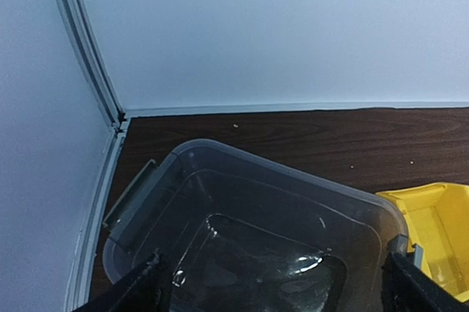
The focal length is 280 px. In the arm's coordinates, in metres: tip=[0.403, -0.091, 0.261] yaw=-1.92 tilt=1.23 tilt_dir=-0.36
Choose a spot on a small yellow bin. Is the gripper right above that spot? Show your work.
Small yellow bin: at (446, 223)
Going straight down, the gripper lands: below the image
Error right in the image ≈ 0.258 m
Error up in the image ≈ 0.121 m
Image right, in the arm's axes = (cos(yaw), sin(yaw)) = (cos(-1.92), sin(-1.92)) = (-0.342, -0.940)
Image up, in the arm's axes = (-sin(yaw), cos(yaw)) = (0.940, -0.342)
Move = error right × image right + error up × image up = 0.258 × (-0.342, -0.940) + 0.121 × (0.940, -0.342) = (0.026, -0.284) m
Target = tip + move = (0.403, -0.091) + (0.026, -0.284) = (0.429, -0.375) m
Distance to move = √(0.026² + (-0.284)²) = 0.285 m
Lined up (within 0.02 m)? 0.285 ≥ 0.02, so no
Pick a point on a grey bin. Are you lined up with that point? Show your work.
Grey bin: at (262, 237)
Going straight down, the gripper lands: below the image
Error right in the image ≈ -0.010 m
Error up in the image ≈ 0.118 m
Image right, in the arm's axes = (cos(yaw), sin(yaw)) = (cos(-1.92), sin(-1.92)) = (-0.342, -0.940)
Image up, in the arm's axes = (-sin(yaw), cos(yaw)) = (0.940, -0.342)
Move = error right × image right + error up × image up = -0.010 × (-0.342, -0.940) + 0.118 × (0.940, -0.342) = (0.114, -0.031) m
Target = tip + move = (0.403, -0.091) + (0.114, -0.031) = (0.517, -0.122) m
Distance to move = √(0.114² + (-0.031)²) = 0.118 m
Lined up (within 0.02 m)? 0.118 ≥ 0.02, so no
